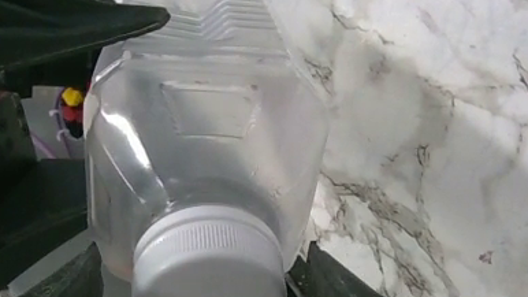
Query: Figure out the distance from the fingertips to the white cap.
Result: Approx. 2.2 cm
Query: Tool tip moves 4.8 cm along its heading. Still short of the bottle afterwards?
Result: No
